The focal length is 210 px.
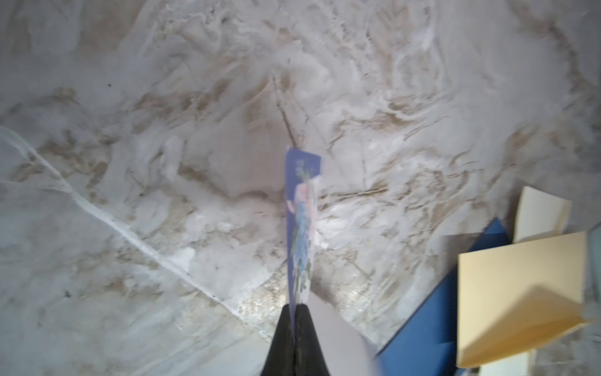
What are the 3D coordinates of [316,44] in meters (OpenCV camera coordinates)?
(0.016, -0.117, 0.174)

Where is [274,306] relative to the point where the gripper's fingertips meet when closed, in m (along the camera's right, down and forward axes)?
(-0.019, 0.040, 0.089)

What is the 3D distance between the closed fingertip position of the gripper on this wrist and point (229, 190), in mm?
105

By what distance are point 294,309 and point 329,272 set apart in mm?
113

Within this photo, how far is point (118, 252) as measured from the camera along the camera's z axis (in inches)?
5.99

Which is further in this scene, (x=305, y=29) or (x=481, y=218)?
(x=481, y=218)

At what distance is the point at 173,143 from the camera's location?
0.15 m

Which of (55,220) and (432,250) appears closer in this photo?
(55,220)

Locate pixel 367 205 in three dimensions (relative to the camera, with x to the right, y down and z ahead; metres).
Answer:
(0.067, 0.009, 0.199)

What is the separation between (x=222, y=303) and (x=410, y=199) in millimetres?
195

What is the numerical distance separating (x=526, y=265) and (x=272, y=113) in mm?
322

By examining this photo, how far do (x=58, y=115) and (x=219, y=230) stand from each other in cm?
12.4

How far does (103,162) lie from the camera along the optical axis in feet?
0.48

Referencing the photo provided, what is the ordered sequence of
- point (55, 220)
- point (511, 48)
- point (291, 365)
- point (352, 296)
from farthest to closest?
point (511, 48) > point (352, 296) > point (55, 220) > point (291, 365)

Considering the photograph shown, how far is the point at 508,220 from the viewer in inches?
9.70

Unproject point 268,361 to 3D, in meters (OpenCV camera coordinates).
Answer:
(-0.009, 0.047, 0.064)

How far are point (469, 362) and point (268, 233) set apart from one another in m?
0.24

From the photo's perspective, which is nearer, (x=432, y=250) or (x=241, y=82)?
(x=241, y=82)

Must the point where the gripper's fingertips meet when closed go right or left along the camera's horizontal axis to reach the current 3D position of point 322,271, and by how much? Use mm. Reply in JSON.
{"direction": "right", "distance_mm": 24}

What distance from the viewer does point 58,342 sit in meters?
0.15

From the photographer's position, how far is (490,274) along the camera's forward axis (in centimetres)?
22.2

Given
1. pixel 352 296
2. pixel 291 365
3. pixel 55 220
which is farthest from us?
pixel 352 296

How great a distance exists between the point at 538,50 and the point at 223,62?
1.103 ft

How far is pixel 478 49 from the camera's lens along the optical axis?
214 millimetres

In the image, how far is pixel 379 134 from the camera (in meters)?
0.20

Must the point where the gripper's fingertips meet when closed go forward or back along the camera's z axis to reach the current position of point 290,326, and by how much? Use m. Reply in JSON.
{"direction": "back", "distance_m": 0.017}

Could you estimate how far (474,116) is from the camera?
22.1 cm
